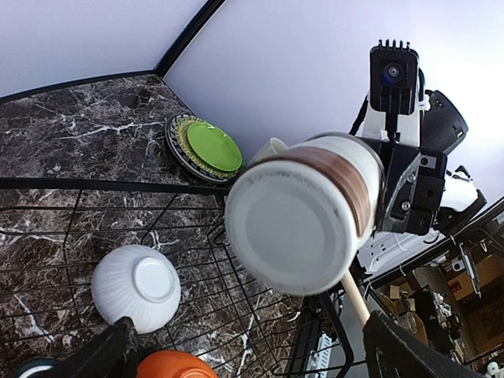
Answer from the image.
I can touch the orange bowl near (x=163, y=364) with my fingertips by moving 3.8 inches to the left, 7.7 inches down and 3.5 inches forward.
